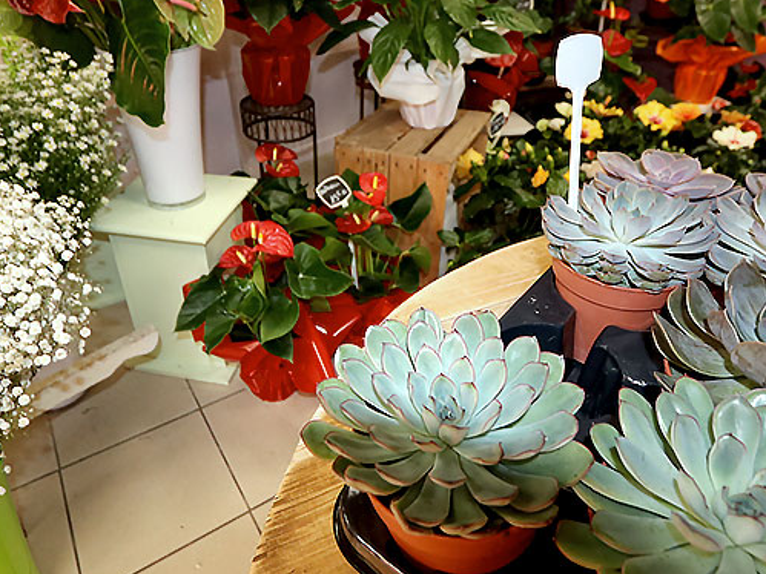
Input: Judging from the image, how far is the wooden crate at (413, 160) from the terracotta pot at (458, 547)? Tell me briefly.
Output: About 1037 millimetres apart.
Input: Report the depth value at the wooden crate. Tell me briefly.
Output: Close to 1462 millimetres.
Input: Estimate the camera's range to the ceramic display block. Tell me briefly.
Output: It's 1341 millimetres away.
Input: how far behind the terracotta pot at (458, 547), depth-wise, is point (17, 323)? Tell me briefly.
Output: 336 millimetres.
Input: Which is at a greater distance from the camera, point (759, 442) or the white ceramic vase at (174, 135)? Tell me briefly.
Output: I'd go with the white ceramic vase at (174, 135).
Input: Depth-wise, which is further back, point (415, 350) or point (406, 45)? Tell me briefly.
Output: Looks like point (406, 45).
